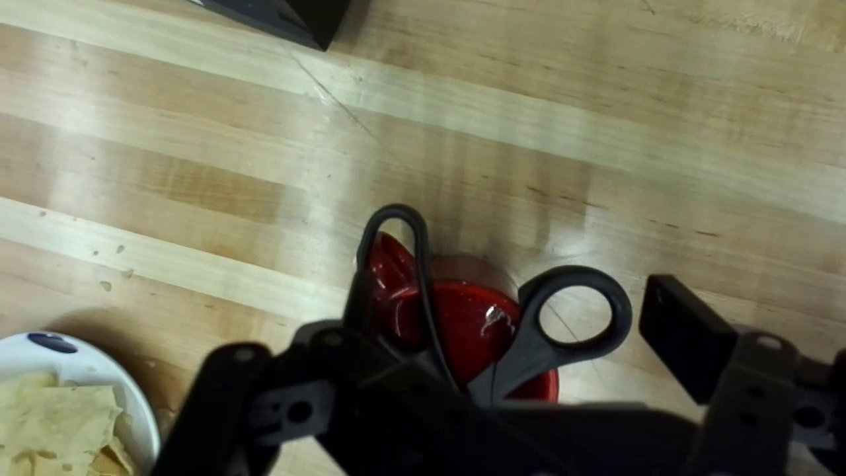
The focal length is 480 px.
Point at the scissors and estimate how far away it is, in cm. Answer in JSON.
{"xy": [538, 354], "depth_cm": 18.7}
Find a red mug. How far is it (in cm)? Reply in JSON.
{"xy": [477, 311], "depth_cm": 19.6}
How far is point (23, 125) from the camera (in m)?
0.295
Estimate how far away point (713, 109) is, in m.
0.248
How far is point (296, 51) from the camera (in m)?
0.268
